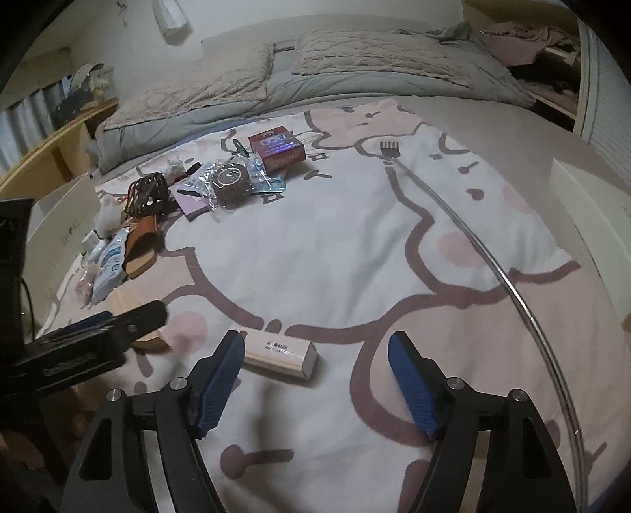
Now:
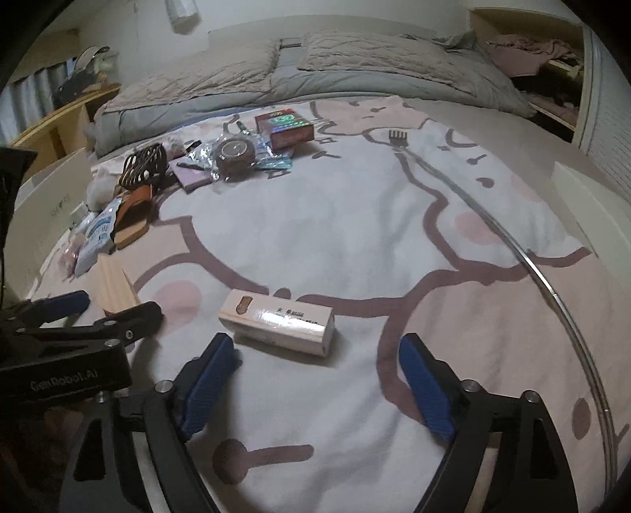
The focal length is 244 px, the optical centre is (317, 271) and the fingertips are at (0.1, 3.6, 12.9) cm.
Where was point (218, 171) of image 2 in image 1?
[215, 198]
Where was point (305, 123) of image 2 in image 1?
[296, 143]
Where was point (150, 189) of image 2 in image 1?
[155, 220]
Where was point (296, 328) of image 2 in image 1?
[283, 355]
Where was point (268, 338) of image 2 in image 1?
[261, 363]
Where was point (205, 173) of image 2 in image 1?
[204, 200]
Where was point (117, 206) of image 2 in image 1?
[125, 236]
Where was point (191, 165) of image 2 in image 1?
[191, 192]
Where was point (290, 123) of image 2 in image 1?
[281, 145]
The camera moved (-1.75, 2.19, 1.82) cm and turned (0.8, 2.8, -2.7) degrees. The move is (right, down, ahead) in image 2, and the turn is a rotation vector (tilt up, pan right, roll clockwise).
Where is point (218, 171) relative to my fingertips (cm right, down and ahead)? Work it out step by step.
Same point in image 1: (215, 198)
Lens distortion: too large to triangulate
Estimated depth ≈ 23.7 cm
Right of the camera ≈ -11.0 cm
Down from the camera ≈ -11.1 cm
From the fingertips = (right, down, depth) - fingertips = (-11.0, -11.1, 23.7) - (0.1, 3.6, 12.9) = (-11.1, -14.7, 10.8) cm
Between the fingers? no
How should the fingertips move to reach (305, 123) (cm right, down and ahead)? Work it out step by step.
Same point in image 1: (296, 143)
Lens distortion: too large to triangulate
Estimated depth ≈ 25.3 cm
Right of the camera ≈ -1.4 cm
Down from the camera ≈ -17.7 cm
From the fingertips = (right, down, depth) - fingertips = (-1.4, -17.7, 25.3) - (0.1, 3.6, 12.9) = (-1.5, -21.3, 12.4) cm
Between the fingers? no
